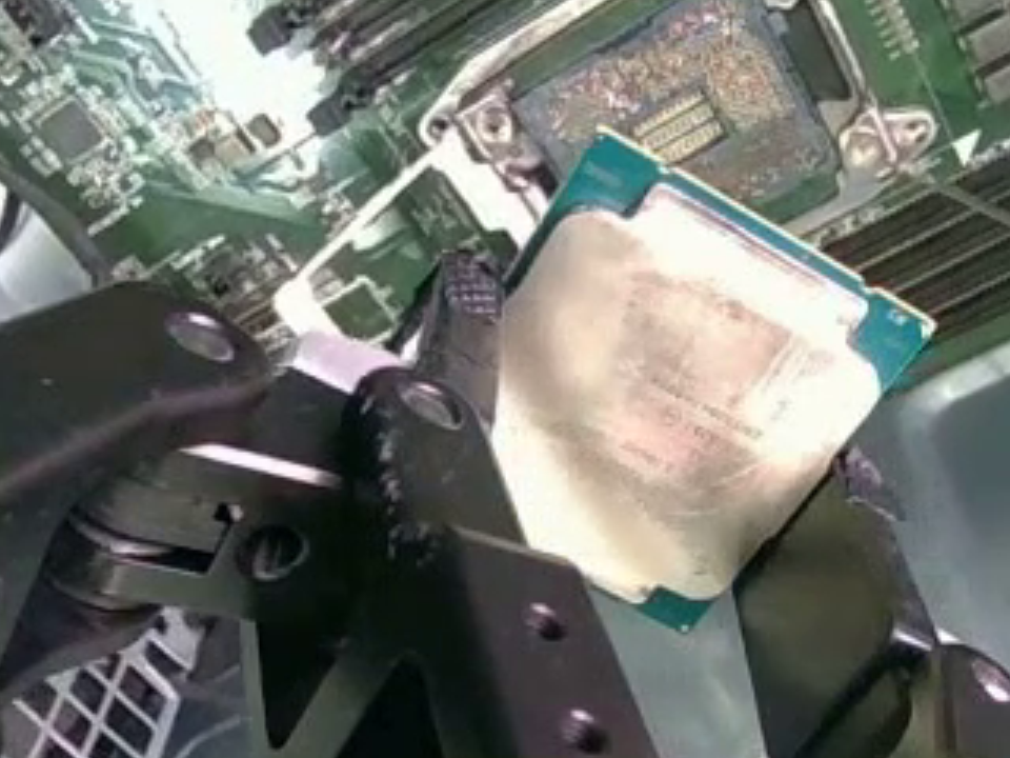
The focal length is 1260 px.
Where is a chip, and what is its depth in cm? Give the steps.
Position in the image: (680, 393)
Opposite edges: (505, 297), (817, 482)
Apparent span = √((817 - 505)² + (482 - 297)²) = 363 px
True span ≈ 4.2 cm
Depth = focal length × true span / apparent span = 1260 × 4.2 / 363 = 14.6 cm
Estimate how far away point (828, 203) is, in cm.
29.5
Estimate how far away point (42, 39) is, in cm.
27.7
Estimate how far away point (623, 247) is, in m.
0.135
